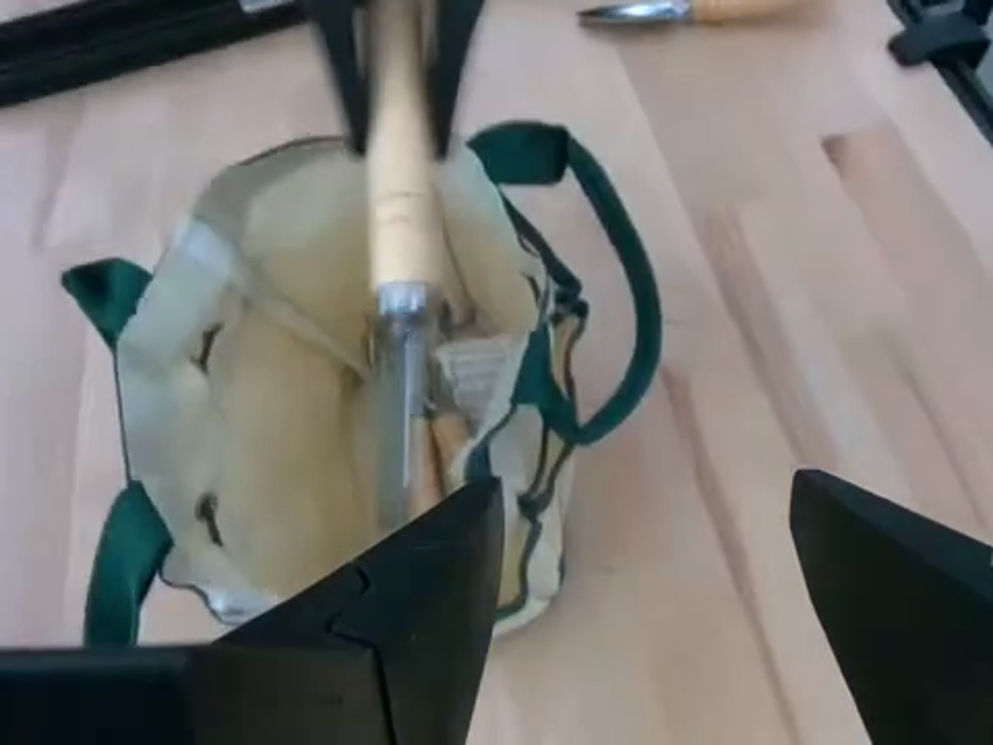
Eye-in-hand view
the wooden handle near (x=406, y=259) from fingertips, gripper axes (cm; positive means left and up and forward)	(5, 3, 6)
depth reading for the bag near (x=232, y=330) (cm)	27
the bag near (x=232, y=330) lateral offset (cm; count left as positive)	15
